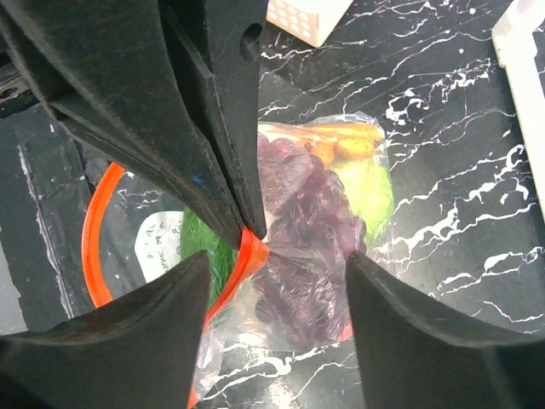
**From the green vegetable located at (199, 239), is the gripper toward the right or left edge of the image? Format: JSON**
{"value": "right"}

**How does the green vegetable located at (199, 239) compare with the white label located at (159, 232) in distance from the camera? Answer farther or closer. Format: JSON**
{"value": "closer"}

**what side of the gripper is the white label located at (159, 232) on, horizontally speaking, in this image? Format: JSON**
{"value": "left"}

